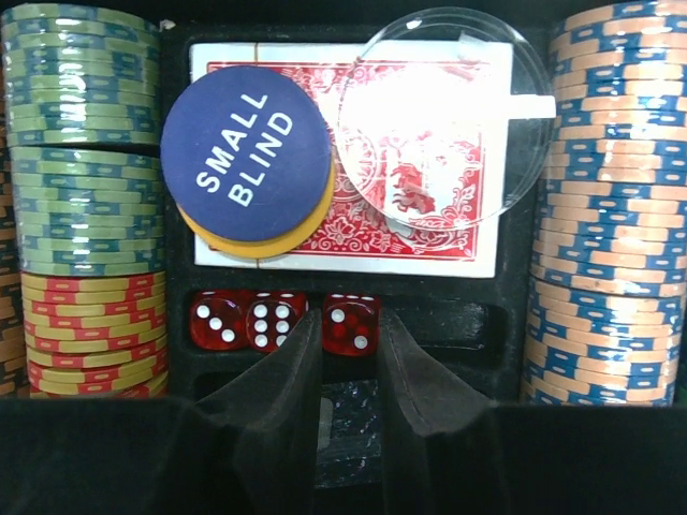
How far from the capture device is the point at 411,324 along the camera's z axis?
0.489 ft

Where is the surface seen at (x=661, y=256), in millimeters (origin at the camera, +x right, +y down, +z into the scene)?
(77, 0, 109)

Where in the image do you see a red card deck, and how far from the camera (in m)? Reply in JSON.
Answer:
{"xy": [437, 245], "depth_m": 0.134}

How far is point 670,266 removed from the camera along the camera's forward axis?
0.110m

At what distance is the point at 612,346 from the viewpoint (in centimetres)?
11.3

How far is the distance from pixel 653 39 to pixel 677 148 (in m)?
0.025

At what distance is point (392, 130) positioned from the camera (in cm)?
12.8

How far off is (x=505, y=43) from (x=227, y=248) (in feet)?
0.310

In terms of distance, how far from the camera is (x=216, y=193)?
13.1cm

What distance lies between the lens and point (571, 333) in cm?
11.8

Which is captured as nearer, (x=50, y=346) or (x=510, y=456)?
(x=510, y=456)

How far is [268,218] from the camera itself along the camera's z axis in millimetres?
130

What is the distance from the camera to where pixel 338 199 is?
0.444 ft

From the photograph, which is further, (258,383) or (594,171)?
(594,171)

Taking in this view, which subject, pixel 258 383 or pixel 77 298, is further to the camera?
pixel 77 298

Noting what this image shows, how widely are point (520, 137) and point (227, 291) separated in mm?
97

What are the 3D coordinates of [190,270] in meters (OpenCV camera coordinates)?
(-0.047, 0.004, 0.144)

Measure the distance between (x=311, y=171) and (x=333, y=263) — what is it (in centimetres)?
2.8
